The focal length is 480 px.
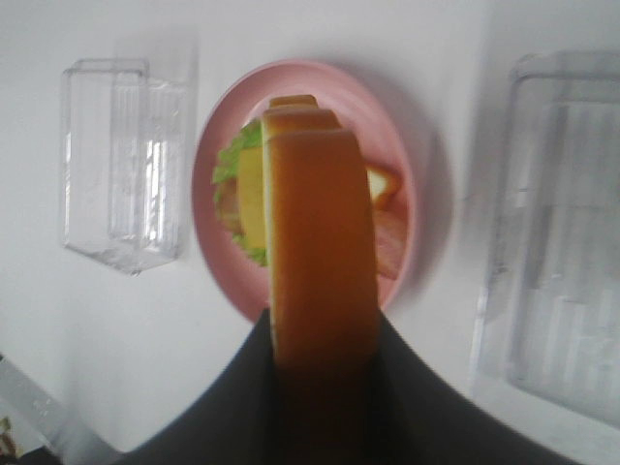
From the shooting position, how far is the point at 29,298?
2.201 feet

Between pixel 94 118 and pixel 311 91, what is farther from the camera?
pixel 94 118

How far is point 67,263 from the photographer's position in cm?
60.3

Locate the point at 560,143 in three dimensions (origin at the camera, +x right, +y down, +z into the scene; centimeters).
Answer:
(13.9, -3.9, 27.1)

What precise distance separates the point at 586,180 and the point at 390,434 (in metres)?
0.241

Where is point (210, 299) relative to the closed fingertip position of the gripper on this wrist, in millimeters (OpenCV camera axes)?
(-92, 47, 328)

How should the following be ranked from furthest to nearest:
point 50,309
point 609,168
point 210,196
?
point 50,309 > point 210,196 > point 609,168

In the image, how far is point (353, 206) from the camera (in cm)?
8.4

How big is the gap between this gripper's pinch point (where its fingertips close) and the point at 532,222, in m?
0.207

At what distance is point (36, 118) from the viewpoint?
2.051 ft

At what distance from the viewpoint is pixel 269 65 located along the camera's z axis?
1.145ft

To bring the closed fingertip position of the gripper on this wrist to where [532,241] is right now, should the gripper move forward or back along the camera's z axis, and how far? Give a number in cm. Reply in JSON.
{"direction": "forward", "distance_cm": 16.1}

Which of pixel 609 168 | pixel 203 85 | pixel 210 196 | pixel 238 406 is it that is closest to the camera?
pixel 238 406

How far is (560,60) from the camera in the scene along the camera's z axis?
27.0cm

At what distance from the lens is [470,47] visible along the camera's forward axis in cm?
29.7

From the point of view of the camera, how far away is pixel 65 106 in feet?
1.616

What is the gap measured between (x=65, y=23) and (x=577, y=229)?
57.6 centimetres

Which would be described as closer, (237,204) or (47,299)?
(237,204)

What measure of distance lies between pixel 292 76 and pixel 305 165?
0.283m

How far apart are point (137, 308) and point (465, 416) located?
50.0 cm

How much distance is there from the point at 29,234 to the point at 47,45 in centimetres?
24.9

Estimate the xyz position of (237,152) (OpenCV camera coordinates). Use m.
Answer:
(-0.057, -0.049, 0.380)

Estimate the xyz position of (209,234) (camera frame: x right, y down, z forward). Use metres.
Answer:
(-0.084, 0.017, 0.406)

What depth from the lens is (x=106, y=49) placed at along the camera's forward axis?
0.525 meters

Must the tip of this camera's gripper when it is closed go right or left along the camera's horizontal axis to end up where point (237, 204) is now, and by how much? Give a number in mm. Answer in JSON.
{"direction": "left", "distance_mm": 56}

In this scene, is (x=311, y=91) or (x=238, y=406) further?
(x=311, y=91)

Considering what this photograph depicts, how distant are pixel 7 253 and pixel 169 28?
45.1 cm
